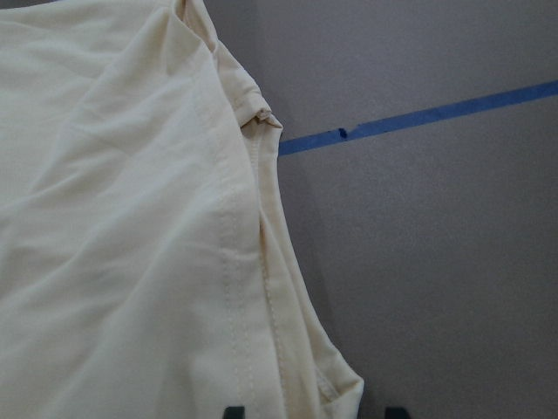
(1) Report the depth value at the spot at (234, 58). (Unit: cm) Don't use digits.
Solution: Twenty-eight centimetres
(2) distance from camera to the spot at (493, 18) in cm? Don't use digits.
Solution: Twenty-seven centimetres
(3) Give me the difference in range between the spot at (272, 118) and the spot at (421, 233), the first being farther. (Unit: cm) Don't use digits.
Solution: Four centimetres
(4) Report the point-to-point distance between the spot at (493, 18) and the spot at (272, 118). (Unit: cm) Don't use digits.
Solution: Sixteen centimetres
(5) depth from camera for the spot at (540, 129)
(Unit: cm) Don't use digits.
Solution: Twenty-two centimetres
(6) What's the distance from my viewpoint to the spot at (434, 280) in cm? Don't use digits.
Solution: Nineteen centimetres
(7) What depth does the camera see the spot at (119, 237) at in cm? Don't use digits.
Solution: Twenty centimetres
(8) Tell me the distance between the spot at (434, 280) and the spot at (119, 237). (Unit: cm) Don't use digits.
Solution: Fifteen centimetres
